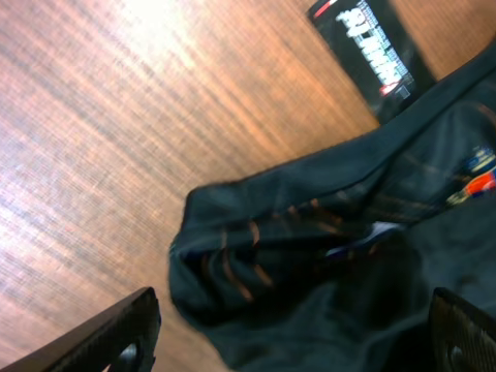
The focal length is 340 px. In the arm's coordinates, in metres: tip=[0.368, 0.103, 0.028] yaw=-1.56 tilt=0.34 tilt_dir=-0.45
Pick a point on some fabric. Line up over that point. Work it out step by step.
Fabric: at (318, 247)
Going straight down, the gripper lands at: (278, 255)
Offset right in the image ≈ 0.016 m
Offset up in the image ≈ 0.003 m
Image right, in the arm's axes = (cos(yaw), sin(yaw)) = (cos(-1.56), sin(-1.56)) = (0.011, -1.000)
Image up, in the arm's axes = (-sin(yaw), cos(yaw)) = (1.000, 0.011)
Move = offset right · image right + offset up · image up = 0.016 · (0.011, -1.000) + 0.003 · (1.000, 0.011) = (0.003, -0.016) m
New position = tip + move = (0.368, 0.103) + (0.003, -0.016) = (0.371, 0.087) m
Distance to move = √(0.003² + (-0.016)²) = 0.016 m
Already lined up (within 0.02 m)? 0.016 < 0.02, so yes
